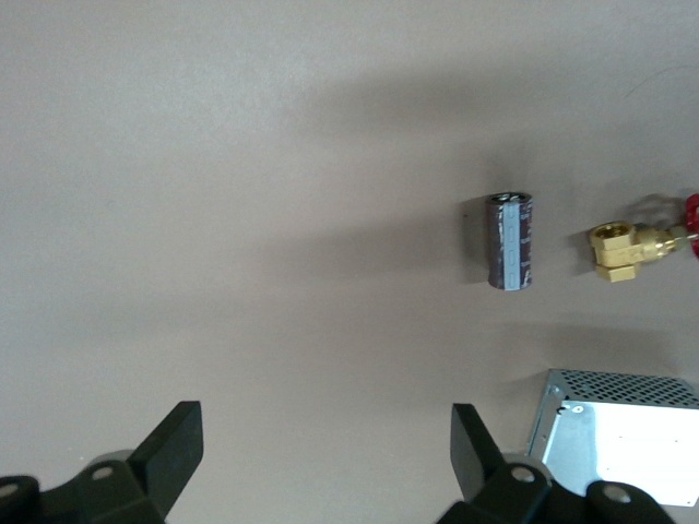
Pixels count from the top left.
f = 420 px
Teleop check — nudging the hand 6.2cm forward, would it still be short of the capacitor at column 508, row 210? Yes.
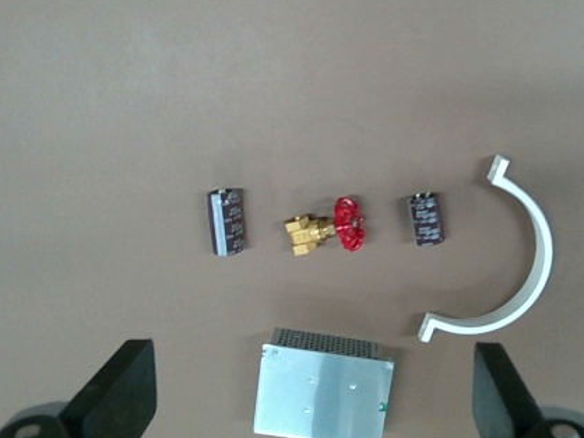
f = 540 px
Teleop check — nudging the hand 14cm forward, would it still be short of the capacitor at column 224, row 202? Yes.
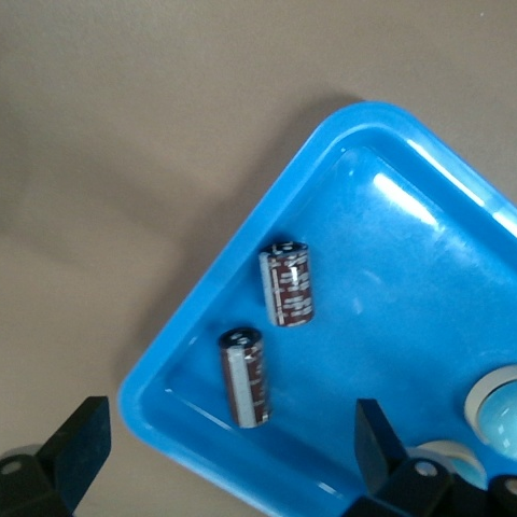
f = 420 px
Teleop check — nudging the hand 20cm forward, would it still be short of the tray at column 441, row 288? No.
